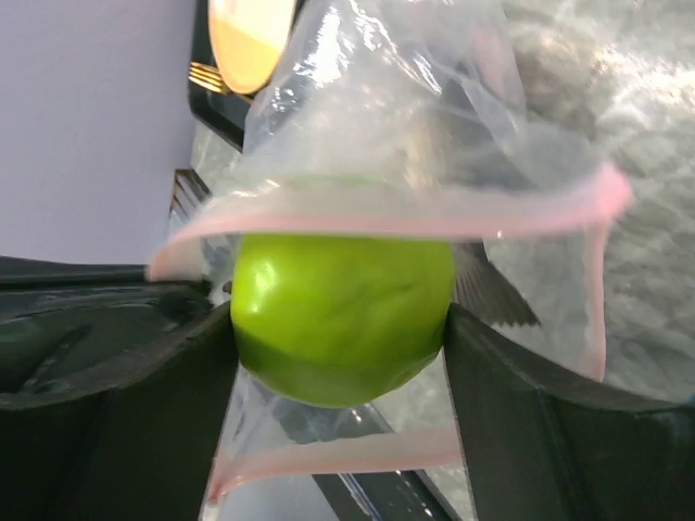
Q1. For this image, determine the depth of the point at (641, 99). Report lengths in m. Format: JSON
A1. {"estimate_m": 0.21}

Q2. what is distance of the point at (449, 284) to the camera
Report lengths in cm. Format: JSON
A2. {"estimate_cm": 13}

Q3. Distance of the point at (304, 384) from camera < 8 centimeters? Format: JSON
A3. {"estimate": false}

